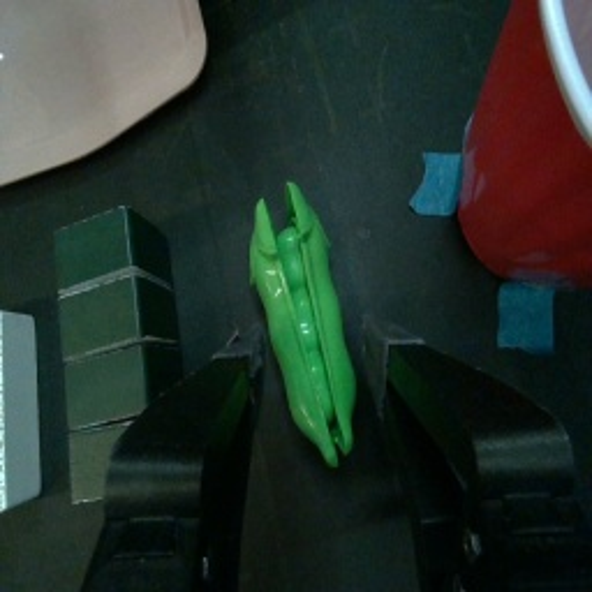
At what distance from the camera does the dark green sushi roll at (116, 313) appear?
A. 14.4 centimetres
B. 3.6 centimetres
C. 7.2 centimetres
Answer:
A
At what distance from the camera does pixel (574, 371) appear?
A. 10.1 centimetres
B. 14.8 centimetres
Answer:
B
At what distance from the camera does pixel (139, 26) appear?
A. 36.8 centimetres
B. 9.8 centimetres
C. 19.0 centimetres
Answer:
C
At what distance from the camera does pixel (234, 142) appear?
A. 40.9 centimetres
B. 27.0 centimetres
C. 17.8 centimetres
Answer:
C
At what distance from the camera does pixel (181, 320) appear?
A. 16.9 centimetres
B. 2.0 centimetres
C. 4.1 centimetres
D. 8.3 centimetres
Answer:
A
